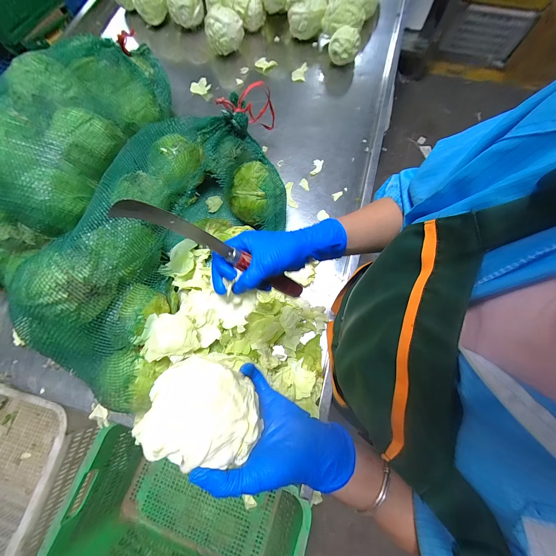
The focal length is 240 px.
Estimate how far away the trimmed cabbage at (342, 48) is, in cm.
78.8
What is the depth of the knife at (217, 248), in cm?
26.8
